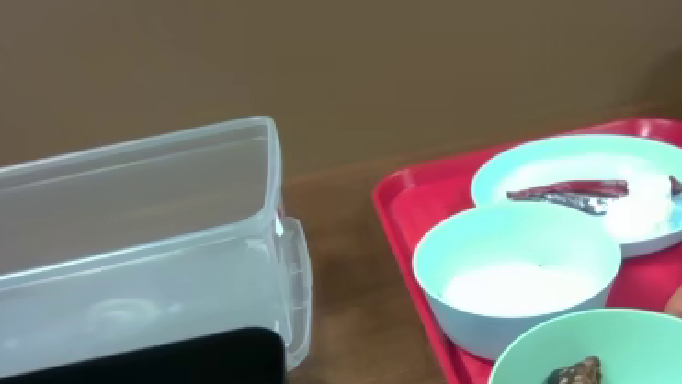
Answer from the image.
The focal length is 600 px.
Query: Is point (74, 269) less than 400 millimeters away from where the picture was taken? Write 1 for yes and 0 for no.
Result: 1
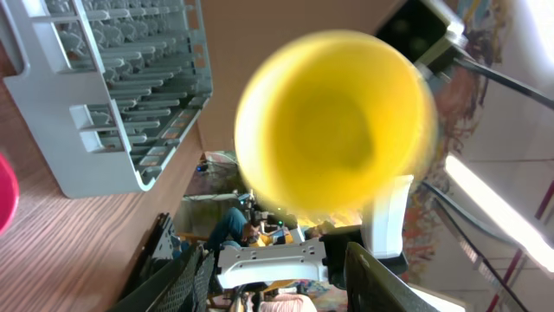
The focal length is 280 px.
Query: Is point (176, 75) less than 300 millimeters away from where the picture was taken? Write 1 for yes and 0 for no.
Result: 0
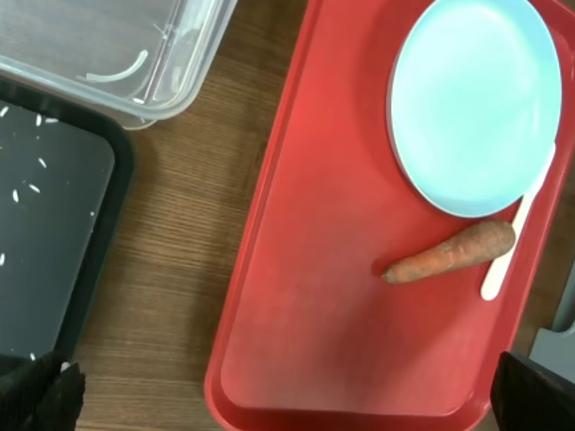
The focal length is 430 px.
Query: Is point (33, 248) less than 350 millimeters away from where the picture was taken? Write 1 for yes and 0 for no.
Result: 1
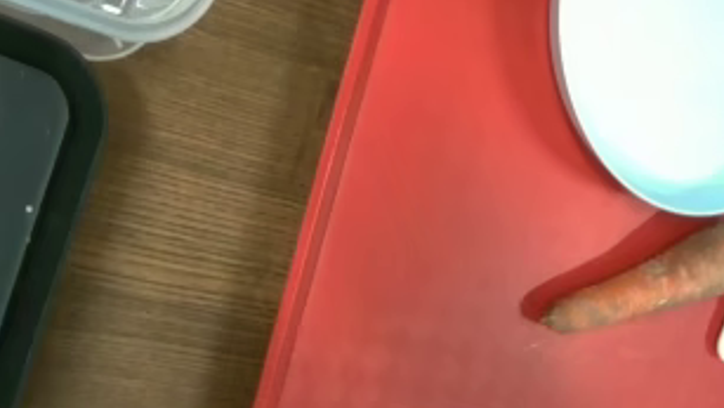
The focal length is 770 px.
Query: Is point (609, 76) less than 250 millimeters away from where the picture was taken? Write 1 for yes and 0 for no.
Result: 0
